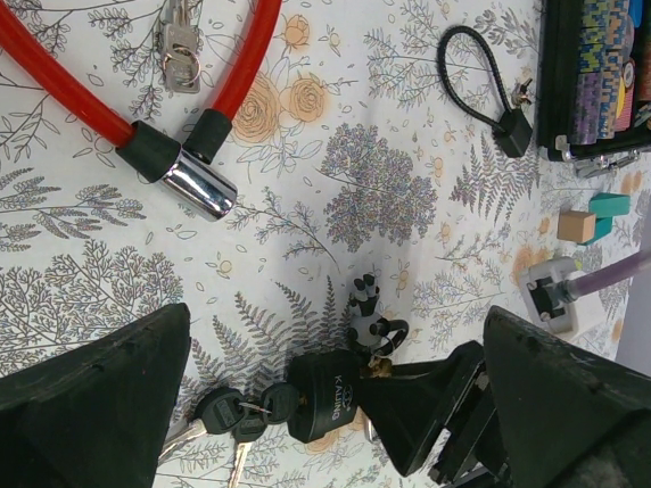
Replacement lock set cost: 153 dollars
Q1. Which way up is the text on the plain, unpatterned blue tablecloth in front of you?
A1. The surface isn't plain blue; it is whitish with a printed pattern of leaves and flowers.

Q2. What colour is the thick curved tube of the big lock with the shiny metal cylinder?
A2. Bright red

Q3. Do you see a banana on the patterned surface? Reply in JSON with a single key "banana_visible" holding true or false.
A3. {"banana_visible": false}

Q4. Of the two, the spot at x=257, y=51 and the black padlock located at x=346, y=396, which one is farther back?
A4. the black padlock located at x=346, y=396

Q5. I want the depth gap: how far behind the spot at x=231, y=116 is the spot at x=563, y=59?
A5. 19.2 centimetres

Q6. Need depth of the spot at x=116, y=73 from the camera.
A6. 23.6 centimetres

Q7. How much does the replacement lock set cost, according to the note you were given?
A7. 153 dollars

